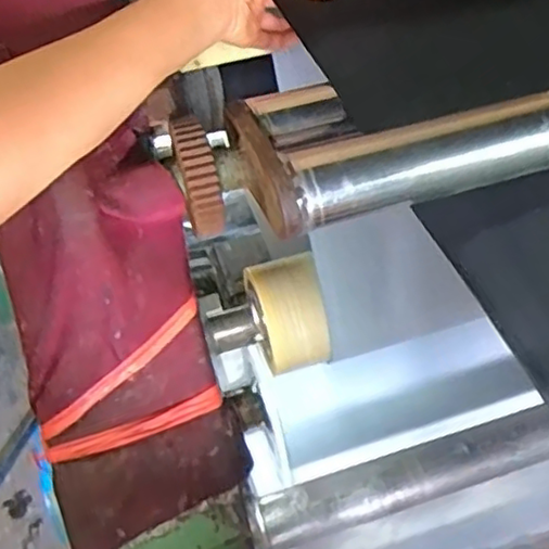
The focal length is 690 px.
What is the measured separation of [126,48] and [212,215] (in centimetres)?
12.2

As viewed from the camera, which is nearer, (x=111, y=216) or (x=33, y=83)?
(x=33, y=83)

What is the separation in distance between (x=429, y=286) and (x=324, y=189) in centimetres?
43.6

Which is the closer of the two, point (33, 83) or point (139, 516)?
point (33, 83)

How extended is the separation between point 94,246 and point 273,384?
1.947ft

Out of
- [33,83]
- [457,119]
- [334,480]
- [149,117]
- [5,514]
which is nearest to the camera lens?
[33,83]

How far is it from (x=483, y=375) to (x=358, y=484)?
0.25 meters

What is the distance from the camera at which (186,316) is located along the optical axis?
0.50 metres

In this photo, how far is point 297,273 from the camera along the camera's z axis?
0.86 metres

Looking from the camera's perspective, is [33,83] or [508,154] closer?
[33,83]

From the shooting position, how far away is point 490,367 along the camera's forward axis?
96.0 cm

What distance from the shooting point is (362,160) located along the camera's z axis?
16.62 inches

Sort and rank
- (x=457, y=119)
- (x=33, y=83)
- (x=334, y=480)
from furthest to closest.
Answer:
(x=334, y=480) → (x=457, y=119) → (x=33, y=83)

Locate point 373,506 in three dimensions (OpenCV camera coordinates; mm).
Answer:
(114, 265, 843)

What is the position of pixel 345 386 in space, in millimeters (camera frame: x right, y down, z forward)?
(96, 150, 970)

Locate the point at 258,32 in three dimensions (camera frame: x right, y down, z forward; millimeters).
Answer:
(-13, -211, 579)

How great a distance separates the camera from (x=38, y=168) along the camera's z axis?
39.9cm

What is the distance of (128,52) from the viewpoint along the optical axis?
1.418ft

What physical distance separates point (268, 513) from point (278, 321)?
0.712ft

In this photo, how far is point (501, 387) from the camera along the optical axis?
0.97 metres

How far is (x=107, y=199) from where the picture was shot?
0.43 meters

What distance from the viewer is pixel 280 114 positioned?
1.630ft

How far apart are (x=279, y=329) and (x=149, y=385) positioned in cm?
36.6
